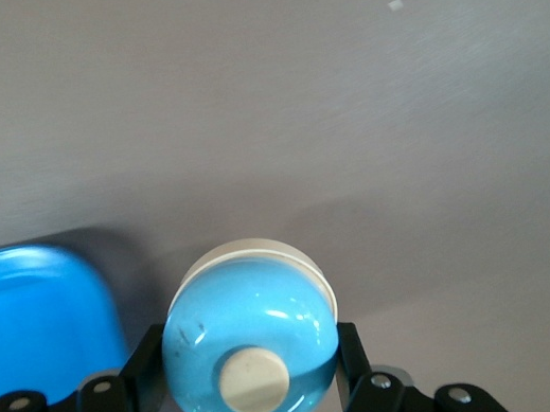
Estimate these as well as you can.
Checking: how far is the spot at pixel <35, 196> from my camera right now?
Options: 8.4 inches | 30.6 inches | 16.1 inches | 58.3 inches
8.4 inches
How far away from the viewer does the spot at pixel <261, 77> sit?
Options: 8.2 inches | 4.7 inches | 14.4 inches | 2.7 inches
8.2 inches
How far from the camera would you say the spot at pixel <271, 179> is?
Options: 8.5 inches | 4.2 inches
8.5 inches
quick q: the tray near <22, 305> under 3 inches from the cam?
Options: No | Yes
No
